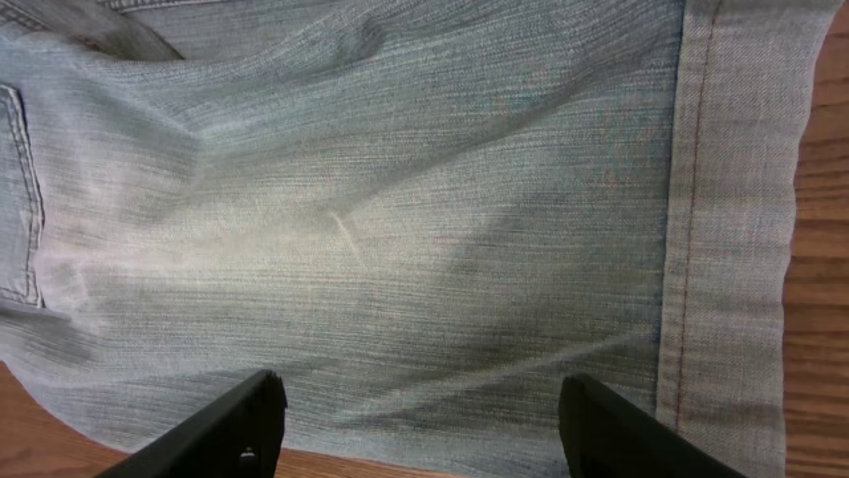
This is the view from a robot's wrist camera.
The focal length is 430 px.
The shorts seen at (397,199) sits 10.3 centimetres from the gripper's fingertips.
